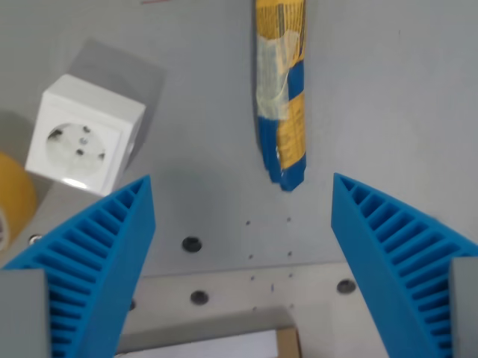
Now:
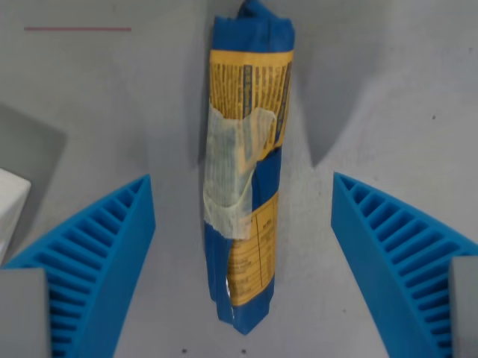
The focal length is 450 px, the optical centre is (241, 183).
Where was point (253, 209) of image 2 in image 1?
[289, 100]
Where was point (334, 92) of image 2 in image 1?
[334, 22]
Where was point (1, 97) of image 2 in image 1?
[126, 47]
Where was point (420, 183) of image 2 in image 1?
[397, 80]
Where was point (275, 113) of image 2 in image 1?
[299, 33]
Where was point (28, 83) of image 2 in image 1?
[143, 36]
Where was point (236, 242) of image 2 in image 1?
[280, 122]
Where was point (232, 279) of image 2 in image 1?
[280, 149]
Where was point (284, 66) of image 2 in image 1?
[302, 2]
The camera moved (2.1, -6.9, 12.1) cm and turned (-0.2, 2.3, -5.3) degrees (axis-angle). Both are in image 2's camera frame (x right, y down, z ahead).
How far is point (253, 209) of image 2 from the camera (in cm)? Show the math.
Same point in image 1: (289, 100)
Lens distortion: small
Without the rotation = (289, 100) rotated by (0.2, -2.3, 5.3) degrees = (278, 103)
Disparity in y = 103 − 209 = -106 px
Pixels from centre = 103 − 183 = -80 px
Depth = (focal length × move down − pixels from centre × move ahead) / disparity = (450 × (-6.9) − (-80) × 12.1) / (-106) = (-3105 − (-968)) / (-106) = -2137 / (-106) = 20.2 cm
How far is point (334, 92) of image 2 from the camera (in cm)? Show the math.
Same point in image 1: (334, 22)
Lens distortion: small
Without the rotation = (334, 22) rotated by (0.2, -2.3, 5.3) degrees = (330, 30)
Disparity in y = 30 − 92 = -62 px
Pixels from centre = 30 − 183 = -153 px
Depth = (focal length × move down − pixels from centre × move ahead) / disparity = (450 × (-6.9) − (-153) × 12.1) / (-62) = (-3105 − (-1851.3)) / (-62) = -1253.7 / (-62) = 20.2 cm
